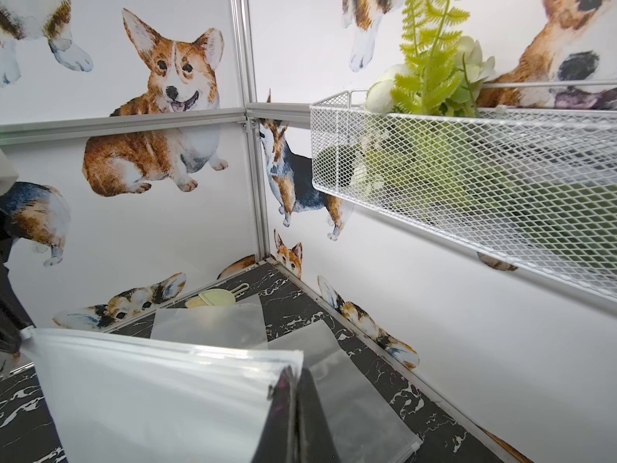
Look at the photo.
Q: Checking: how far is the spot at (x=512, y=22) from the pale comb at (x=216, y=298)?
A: 691 mm.
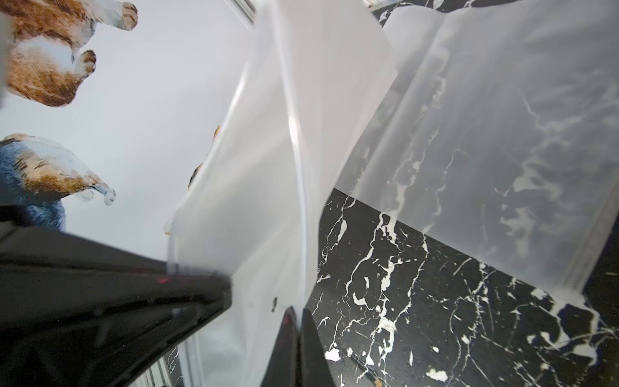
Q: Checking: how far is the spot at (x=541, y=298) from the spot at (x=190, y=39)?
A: 634 mm.
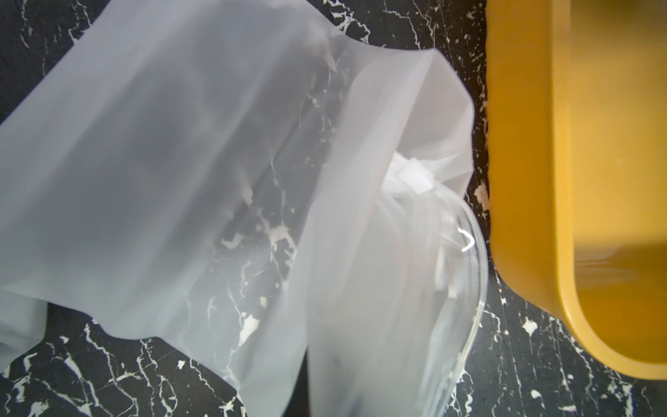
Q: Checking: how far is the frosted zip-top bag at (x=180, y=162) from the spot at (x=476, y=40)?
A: 238 mm.
